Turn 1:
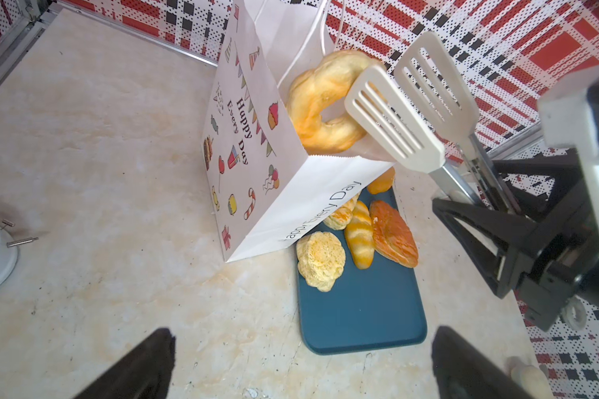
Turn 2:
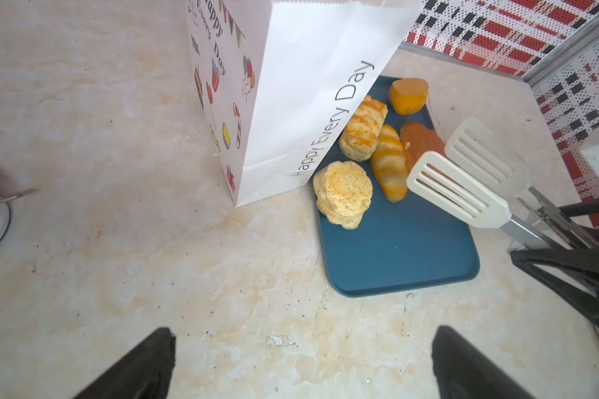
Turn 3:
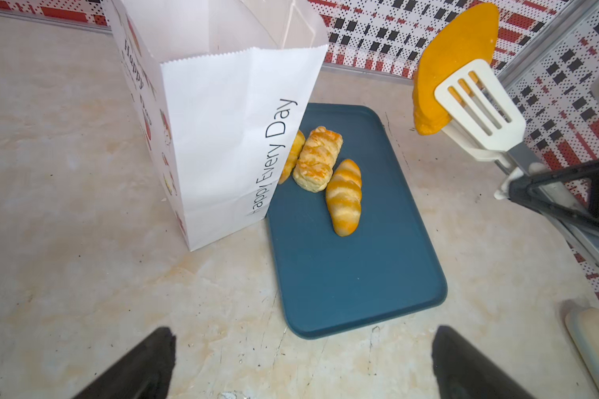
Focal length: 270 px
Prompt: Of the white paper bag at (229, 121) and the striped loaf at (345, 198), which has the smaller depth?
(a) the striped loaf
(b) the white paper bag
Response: b

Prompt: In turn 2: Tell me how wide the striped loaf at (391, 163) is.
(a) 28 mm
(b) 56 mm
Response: b

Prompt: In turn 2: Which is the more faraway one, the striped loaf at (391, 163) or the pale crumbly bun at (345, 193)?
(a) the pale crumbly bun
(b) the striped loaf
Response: b

